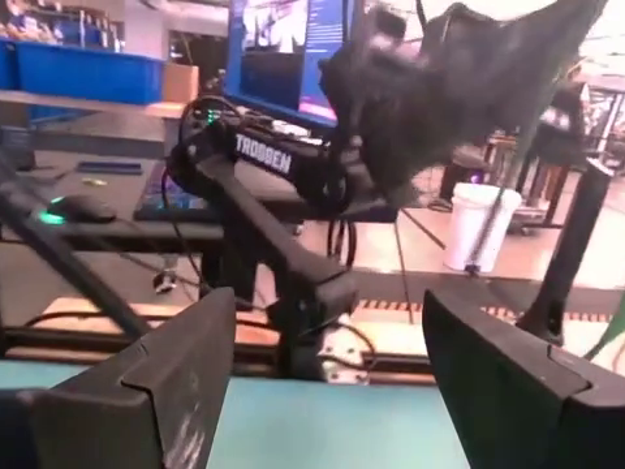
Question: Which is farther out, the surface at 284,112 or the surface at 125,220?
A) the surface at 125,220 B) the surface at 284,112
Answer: B

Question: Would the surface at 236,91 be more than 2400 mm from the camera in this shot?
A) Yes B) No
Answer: B

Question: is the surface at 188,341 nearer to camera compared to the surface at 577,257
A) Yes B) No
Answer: A

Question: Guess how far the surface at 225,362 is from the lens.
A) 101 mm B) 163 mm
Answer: A

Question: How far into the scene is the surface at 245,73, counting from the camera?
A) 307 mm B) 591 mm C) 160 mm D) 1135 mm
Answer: D

